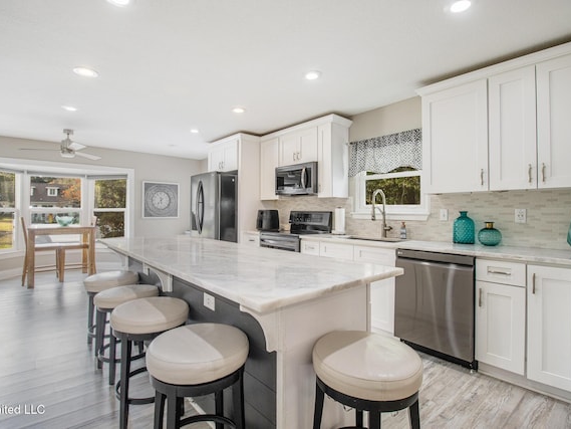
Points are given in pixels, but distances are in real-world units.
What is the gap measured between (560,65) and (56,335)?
15.5ft

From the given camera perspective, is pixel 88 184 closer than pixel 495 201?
No

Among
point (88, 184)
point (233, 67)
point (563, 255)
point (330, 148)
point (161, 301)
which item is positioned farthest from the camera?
point (88, 184)

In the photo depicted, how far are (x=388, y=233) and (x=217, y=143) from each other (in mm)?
3118

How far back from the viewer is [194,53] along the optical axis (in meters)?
2.33

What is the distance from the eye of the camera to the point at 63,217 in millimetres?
5377

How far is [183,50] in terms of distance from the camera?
7.48 ft

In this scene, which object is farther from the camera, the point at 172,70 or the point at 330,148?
the point at 330,148

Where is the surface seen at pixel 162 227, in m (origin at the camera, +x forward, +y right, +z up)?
(6.48, -2.68, -0.28)

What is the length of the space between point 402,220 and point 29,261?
5.35 metres

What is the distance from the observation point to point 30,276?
4502 mm

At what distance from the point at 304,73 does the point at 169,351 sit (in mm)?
2432

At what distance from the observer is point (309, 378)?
4.14 ft

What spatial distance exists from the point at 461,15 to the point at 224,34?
153cm

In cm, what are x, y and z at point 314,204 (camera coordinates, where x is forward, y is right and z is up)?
(427, 41, 14)

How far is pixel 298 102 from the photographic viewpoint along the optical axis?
3395 millimetres

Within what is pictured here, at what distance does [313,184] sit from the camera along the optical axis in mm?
3790

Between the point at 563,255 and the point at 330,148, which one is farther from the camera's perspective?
the point at 330,148

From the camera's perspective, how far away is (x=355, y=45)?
2235 mm

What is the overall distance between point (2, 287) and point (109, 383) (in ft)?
12.8

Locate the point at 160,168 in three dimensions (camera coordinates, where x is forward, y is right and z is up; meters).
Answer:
(6.48, -2.73, 1.00)

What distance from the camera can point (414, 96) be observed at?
3.21 m

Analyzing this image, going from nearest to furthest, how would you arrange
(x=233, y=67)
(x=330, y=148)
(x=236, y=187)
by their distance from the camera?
(x=233, y=67), (x=330, y=148), (x=236, y=187)
